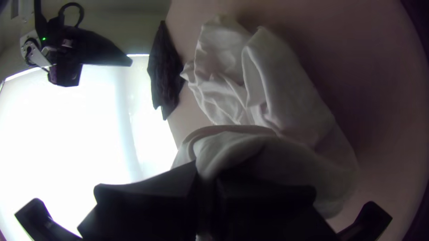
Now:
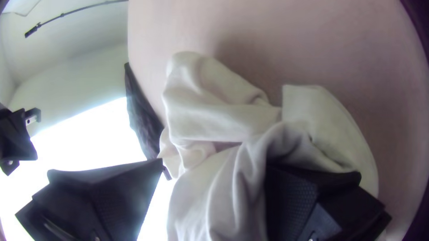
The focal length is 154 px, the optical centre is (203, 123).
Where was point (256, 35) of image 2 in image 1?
[254, 6]
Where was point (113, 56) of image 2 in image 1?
[146, 19]
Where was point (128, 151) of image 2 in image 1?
[140, 93]
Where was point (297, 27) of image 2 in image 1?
[268, 4]
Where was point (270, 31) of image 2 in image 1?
[259, 5]
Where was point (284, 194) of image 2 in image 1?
on the gripper
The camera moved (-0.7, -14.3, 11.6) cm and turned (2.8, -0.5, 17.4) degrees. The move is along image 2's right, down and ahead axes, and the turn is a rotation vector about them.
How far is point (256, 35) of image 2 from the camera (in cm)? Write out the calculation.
In image 1: (254, 6)
Lens distortion: too large to triangulate
Depth by eye ≈ 7.8 cm
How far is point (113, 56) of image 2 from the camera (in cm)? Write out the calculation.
In image 1: (146, 19)
Lens distortion: too large to triangulate
Depth by eye ≈ 115.3 cm
